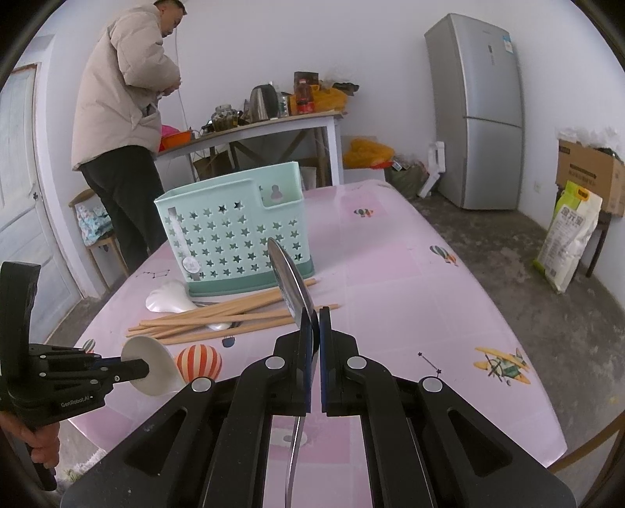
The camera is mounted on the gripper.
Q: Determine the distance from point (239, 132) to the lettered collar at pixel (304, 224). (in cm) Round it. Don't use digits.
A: Lettered collar not found.
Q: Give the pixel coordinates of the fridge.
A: (477, 113)
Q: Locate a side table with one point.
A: (254, 129)
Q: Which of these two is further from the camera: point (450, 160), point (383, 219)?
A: Point (450, 160).
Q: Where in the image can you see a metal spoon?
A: (289, 278)
